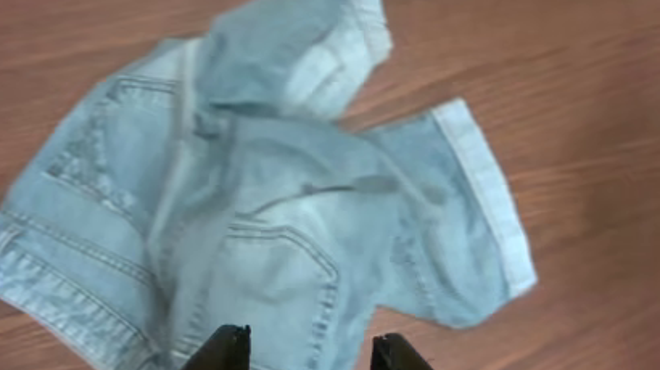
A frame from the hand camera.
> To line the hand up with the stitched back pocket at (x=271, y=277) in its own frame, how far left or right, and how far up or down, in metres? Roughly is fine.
The sideways and vertical offset from the gripper's axis to the stitched back pocket at (x=271, y=277) is 0.04 metres left and 0.20 metres down.
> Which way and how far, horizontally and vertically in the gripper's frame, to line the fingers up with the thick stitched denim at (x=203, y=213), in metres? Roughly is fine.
It's 0.10 metres left and 0.16 metres down in the gripper's frame.
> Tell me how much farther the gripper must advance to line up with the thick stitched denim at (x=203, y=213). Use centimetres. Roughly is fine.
About 31 centimetres along the axis.
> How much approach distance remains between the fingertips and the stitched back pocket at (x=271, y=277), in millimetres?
Looks like 274 millimetres.
